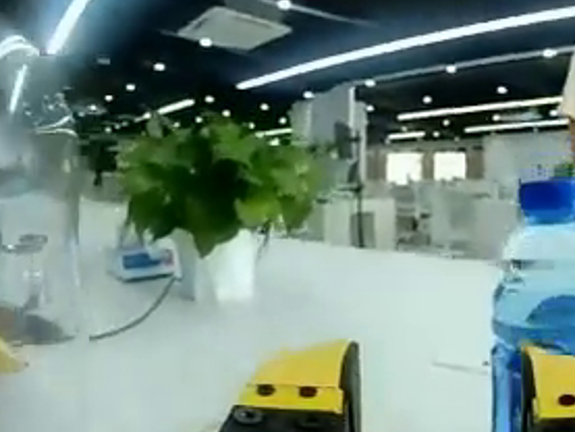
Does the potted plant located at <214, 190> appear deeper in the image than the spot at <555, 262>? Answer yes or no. yes
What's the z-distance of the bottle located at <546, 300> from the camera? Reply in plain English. Close to 8.0 inches.
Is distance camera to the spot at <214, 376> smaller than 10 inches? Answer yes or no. no
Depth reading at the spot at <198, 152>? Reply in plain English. Close to 27.0 inches.
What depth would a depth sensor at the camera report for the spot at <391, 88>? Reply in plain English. 212.9 inches from the camera.
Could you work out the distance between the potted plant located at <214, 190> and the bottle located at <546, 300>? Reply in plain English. Roughly 21.5 inches.
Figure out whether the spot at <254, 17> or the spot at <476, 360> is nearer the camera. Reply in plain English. The spot at <476, 360> is nearer.
